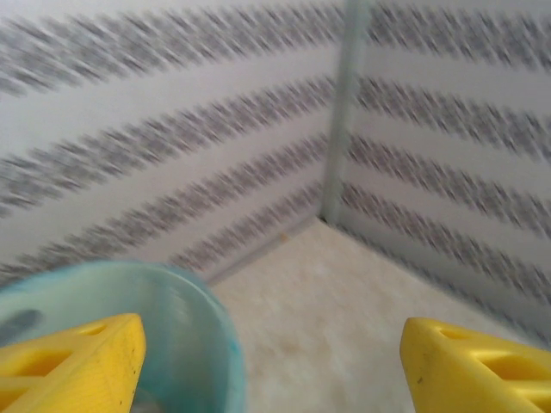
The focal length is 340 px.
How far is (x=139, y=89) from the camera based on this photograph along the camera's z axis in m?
0.462

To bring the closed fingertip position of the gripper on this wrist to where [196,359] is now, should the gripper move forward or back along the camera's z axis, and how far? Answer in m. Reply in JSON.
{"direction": "forward", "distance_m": 0.243}

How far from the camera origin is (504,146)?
1.944 feet

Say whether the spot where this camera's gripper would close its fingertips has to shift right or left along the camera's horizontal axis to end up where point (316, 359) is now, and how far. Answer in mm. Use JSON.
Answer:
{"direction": "right", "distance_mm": 81}

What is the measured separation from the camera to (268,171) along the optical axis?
2.390 feet

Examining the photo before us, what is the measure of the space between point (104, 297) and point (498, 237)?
0.698 m

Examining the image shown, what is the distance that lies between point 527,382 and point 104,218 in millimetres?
534

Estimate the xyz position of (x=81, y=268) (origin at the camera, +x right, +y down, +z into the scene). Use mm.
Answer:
(-194, 61, 346)

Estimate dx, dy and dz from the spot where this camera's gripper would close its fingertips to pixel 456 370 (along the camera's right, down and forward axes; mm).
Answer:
(37, -2, -26)

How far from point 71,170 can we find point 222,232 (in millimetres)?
328

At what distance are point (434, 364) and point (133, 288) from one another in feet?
1.117

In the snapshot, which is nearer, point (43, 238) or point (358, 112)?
point (43, 238)

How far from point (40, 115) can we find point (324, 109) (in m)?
0.559

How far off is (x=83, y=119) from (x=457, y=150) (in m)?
0.643

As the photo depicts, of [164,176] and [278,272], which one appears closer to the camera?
[164,176]

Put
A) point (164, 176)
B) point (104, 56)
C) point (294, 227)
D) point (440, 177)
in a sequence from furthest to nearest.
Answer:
1. point (294, 227)
2. point (440, 177)
3. point (164, 176)
4. point (104, 56)

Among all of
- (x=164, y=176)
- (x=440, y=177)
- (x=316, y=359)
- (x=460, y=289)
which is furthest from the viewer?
(x=460, y=289)

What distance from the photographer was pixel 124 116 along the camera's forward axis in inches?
18.19

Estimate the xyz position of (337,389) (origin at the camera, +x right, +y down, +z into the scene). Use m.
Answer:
(0.111, 0.293, 0.547)

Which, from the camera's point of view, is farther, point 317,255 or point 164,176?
point 317,255

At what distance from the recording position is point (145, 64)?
0.452 meters

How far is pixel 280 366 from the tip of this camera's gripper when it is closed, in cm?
53.7

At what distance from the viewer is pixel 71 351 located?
70 mm

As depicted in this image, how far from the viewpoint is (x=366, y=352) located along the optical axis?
60.2 centimetres

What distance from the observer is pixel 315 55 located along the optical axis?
2.218ft

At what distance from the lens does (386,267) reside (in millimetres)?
779

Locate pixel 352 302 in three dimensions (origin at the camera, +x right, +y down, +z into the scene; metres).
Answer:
(0.170, 0.191, 0.695)
